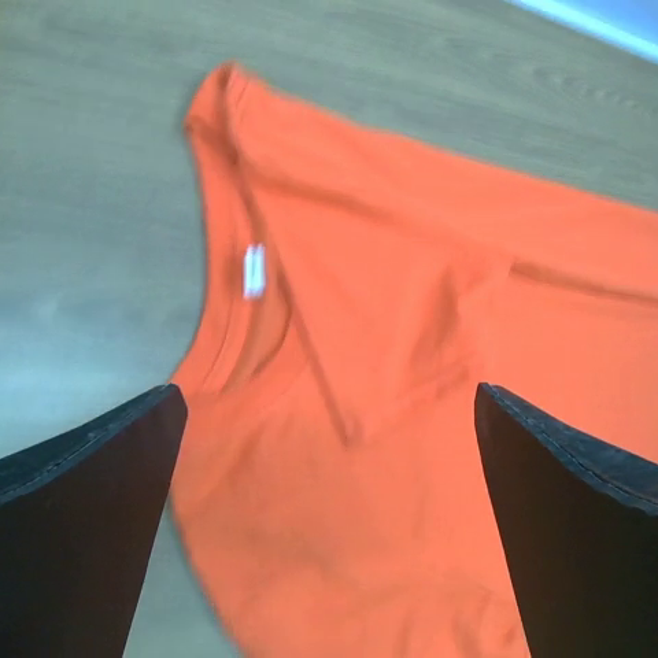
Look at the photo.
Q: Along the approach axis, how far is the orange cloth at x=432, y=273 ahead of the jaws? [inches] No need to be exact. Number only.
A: 8
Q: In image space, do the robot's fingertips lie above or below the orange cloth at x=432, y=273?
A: below
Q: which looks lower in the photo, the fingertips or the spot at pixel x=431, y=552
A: the spot at pixel x=431, y=552
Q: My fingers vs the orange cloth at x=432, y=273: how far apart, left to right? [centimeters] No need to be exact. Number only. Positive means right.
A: 7
